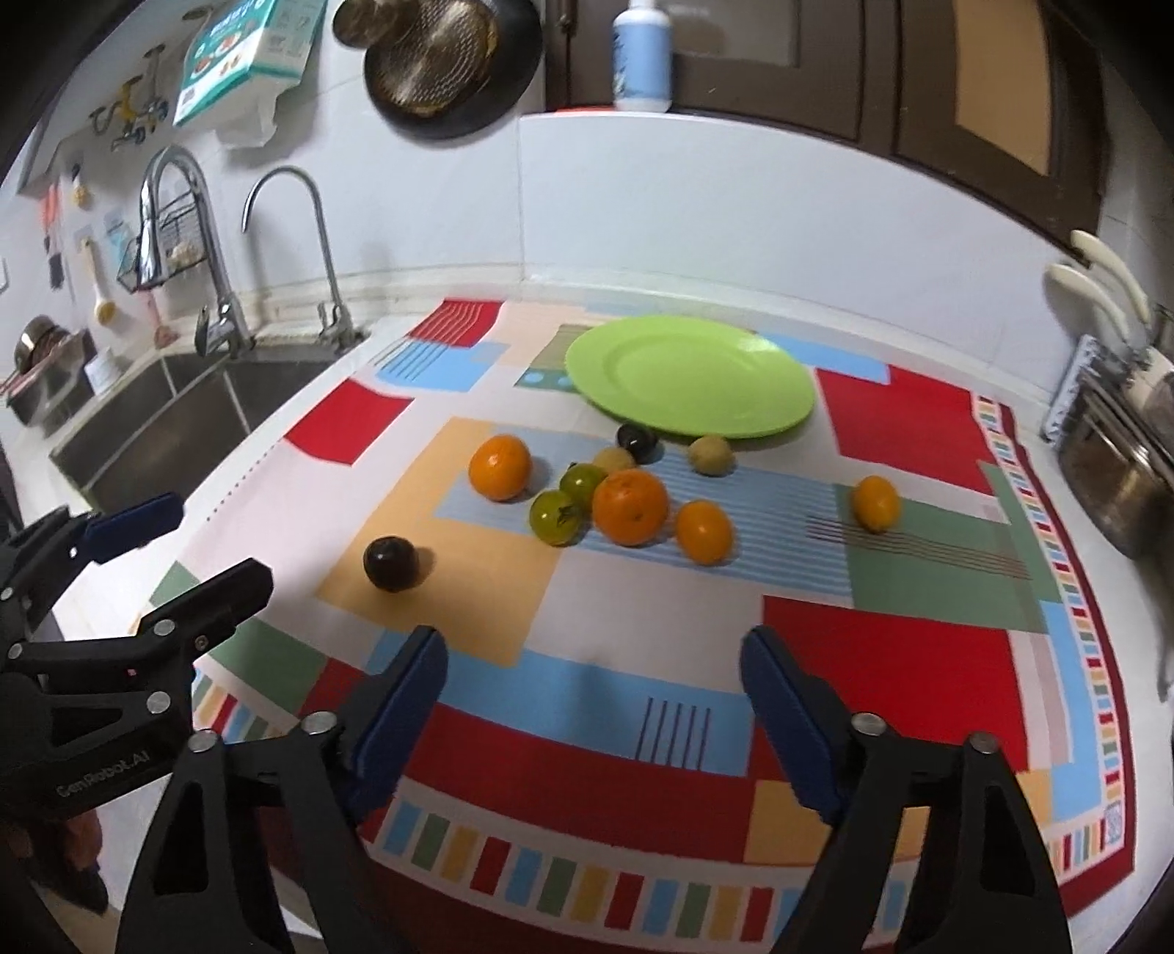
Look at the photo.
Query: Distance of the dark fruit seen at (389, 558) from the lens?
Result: The dark fruit seen at (389, 558) sits about 0.216 m away.
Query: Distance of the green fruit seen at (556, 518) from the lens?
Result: The green fruit seen at (556, 518) sits about 0.238 m away.
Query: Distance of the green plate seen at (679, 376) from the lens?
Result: The green plate seen at (679, 376) sits about 0.385 m away.
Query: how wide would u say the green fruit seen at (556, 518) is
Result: 0.028 m
